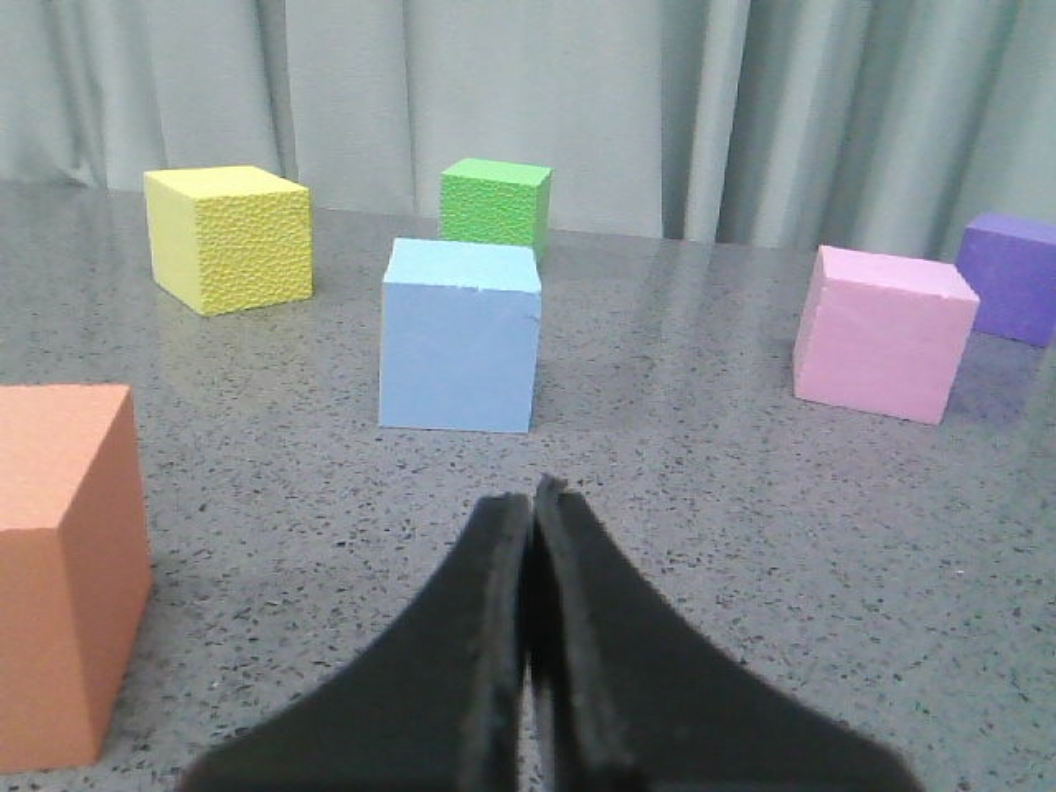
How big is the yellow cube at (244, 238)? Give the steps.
True size: about 8.3 cm
Endpoints: (151, 243), (311, 236)
Size in pixels = sqrt((311 - 151)^2 + (243 - 236)^2) = 160 px
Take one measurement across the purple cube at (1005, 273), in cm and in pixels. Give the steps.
True size: about 7.4 cm
Endpoints: (1005, 216), (1005, 337)
Size in pixels = 337 - 216 = 121 px
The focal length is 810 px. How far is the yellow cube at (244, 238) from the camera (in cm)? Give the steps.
Depth = focal length * true size / size in pixels = 810 * 8.3 / 160 = 42.0 cm
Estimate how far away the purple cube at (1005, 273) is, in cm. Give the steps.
Depth = focal length * true size / size in pixels = 810 * 7.4 / 121 = 49.5 cm
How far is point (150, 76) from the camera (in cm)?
60.4
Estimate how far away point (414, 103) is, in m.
0.611
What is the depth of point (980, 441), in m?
0.353
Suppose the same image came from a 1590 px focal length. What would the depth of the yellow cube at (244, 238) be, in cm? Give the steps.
Depth = focal length * true size / size in pixels = 1590 * 8.3 / 160 = 82.5 cm
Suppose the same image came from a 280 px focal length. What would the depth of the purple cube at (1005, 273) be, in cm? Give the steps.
Depth = focal length * true size / size in pixels = 280 * 7.4 / 121 = 17.1 cm
